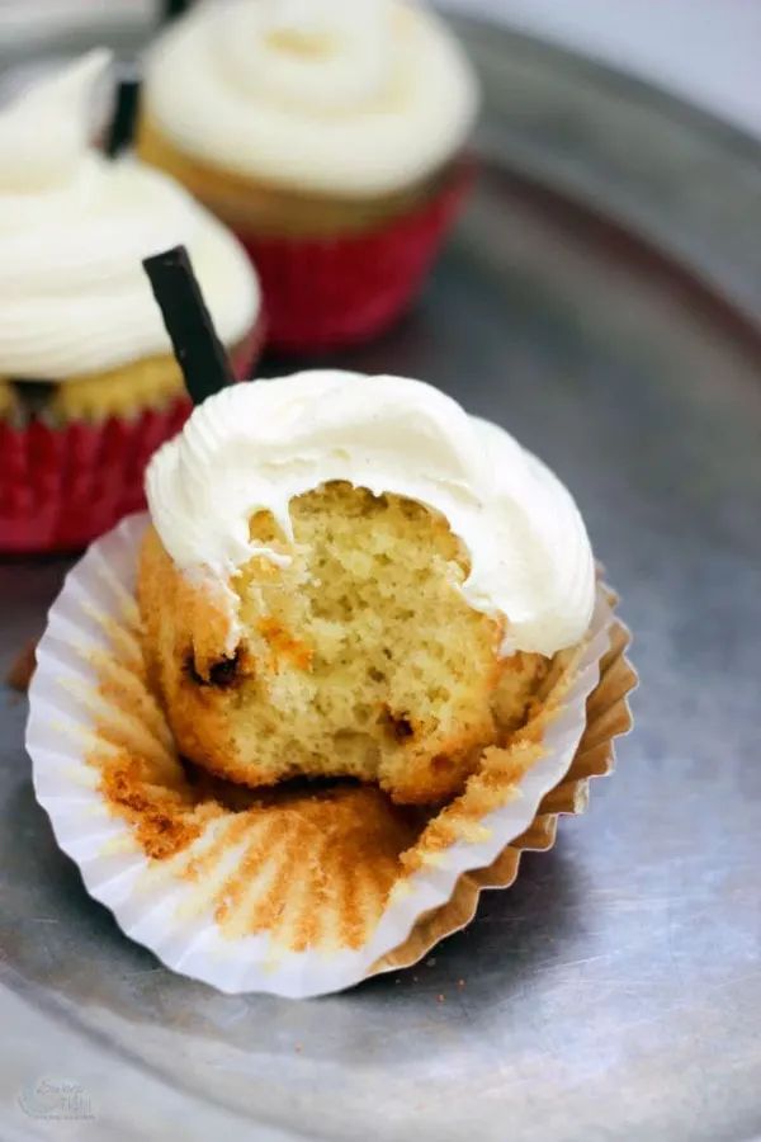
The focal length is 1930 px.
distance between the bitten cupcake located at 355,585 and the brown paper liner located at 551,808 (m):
0.044
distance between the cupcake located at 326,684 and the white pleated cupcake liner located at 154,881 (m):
0.039
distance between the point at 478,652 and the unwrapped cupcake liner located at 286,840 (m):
0.040
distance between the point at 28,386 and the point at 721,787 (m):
0.133
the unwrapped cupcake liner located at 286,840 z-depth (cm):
28.4
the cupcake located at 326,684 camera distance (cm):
29.1
